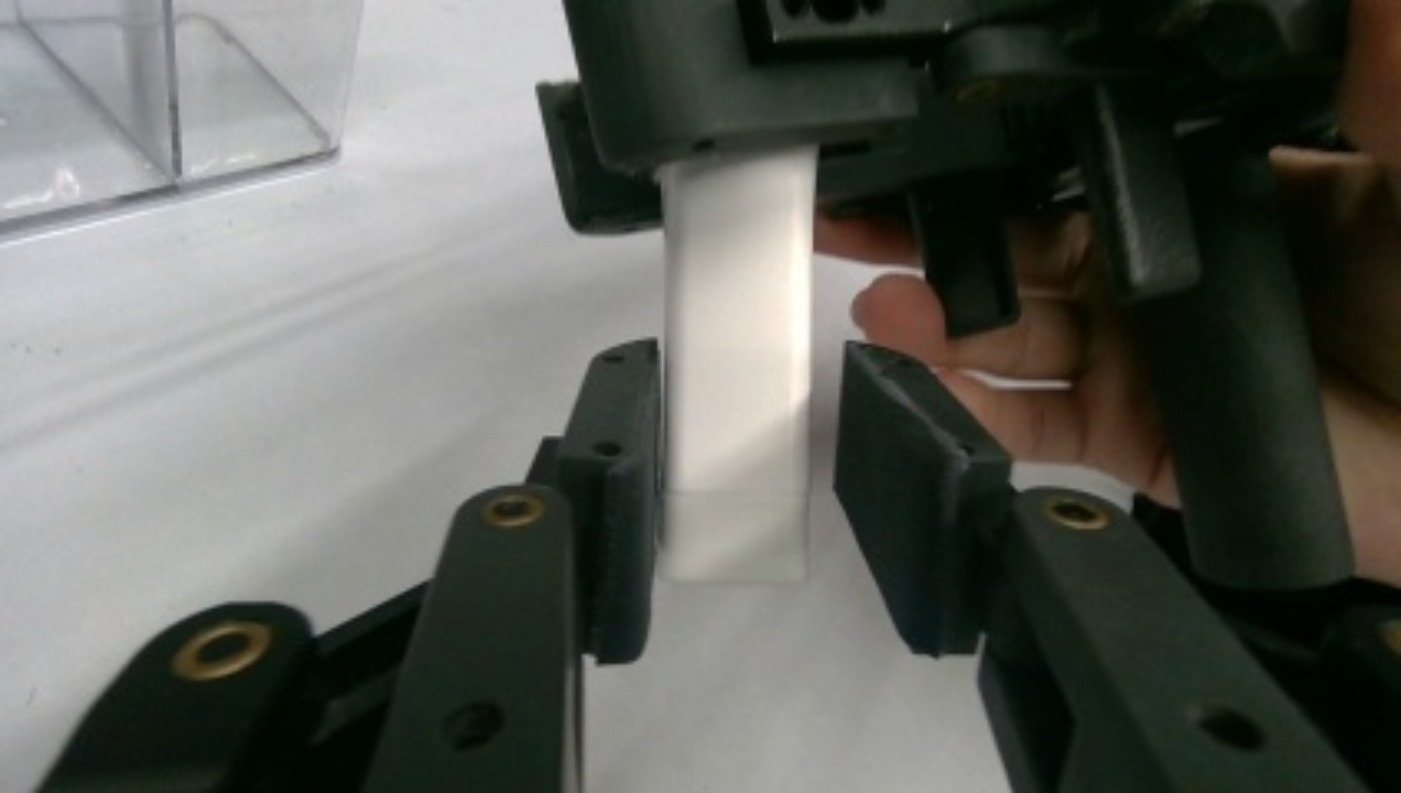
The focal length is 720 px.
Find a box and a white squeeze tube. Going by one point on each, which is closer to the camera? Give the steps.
Box: pixel (173, 94), depth ≈ 13.9 cm
White squeeze tube: pixel (738, 196), depth ≈ 9.2 cm
Comparison: 9.2 < 13.9
Closer: white squeeze tube
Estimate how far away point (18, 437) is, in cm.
11.8
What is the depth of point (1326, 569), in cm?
13.0
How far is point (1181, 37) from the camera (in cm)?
9.4
